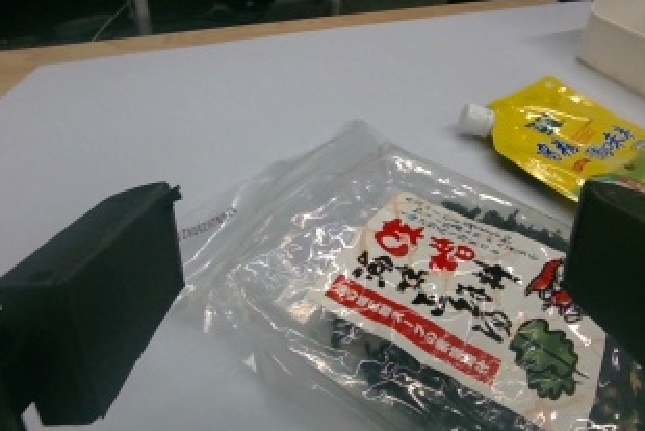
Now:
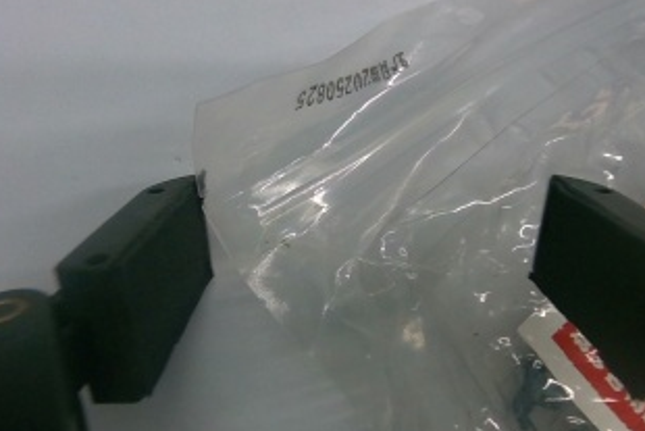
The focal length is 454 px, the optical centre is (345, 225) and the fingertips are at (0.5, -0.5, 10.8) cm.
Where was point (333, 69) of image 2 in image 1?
[193, 221]
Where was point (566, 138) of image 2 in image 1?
[323, 215]
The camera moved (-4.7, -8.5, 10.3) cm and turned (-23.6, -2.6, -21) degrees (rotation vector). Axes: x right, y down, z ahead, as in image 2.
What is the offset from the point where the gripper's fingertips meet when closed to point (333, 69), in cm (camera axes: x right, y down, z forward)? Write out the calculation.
In image 1: (193, 221)
Lens distortion: small
Without the rotation = (193, 221) rotated by (23.6, 2.6, 21) degrees = (248, -32)
Shift in y = -32 − 69 = -101 px
Pixels from centre = -32 − 225 = -257 px
Depth = (focal length × move down − pixels from centre × move ahead) / shift = (454 × (-8.5) − (-257) × 10.3) / (-101) = (-3859 − (-2647.1)) / (-101) = -1211.9 / (-101) = 12.0 cm
Right of the camera = (x − centre x) × depth / focal length = (333 − 345) × 12.0 / 454 = -0.3 cm
Down from the camera = (y − centre y) × depth / focal length = (69 − 225) × 12.0 / 454 = -4.1 cm
From the fingertips = (right, down, depth) − fingertips = (-0.3, -4.1, 12.0) − (0.5, -0.5, 10.8) = (-0.8, -3.6, 1.2) cm
Would closing now pinch that exact spot? no
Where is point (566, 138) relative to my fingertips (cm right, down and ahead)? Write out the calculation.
In image 1: (323, 215)
Lens distortion: small
Without the rotation = (323, 215) rotated by (23.6, 2.6, 21) degrees = (385, 15)
Shift in x = 385 − 566 = -181 px
Pixels from centre = 385 − 345 = 40 px
Depth = (focal length × move right − pixels from centre × move ahead) / shift = (454 × (-4.7) − 40 × 10.3) / (-181) = (-2133.8 − 412) / (-181) = -2545.8 / (-181) = 14.1 cm
Right of the camera = (x − centre x) × depth / focal length = (566 − 345) × 14.1 / 454 = 6.9 cm
Down from the camera = (y − centre y) × depth / focal length = (138 − 225) × 14.1 / 454 = -2.7 cm
From the fingertips = (right, down, depth) − fingertips = (6.9, -2.7, 14.1) − (0.5, -0.5, 10.8) = (6.4, -2.2, 3.3) cm
Would closing now pinch that exact spot? no
